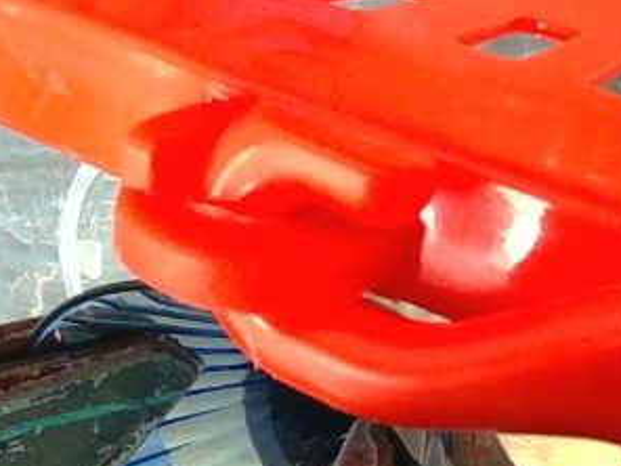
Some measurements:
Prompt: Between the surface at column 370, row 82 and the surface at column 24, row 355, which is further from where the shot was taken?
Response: The surface at column 24, row 355.

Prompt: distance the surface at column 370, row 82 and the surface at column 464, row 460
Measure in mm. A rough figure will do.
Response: About 60 millimetres.

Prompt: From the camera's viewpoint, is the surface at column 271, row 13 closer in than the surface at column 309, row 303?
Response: No.

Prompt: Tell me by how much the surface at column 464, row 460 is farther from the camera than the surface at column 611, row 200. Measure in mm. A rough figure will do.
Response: About 55 millimetres.

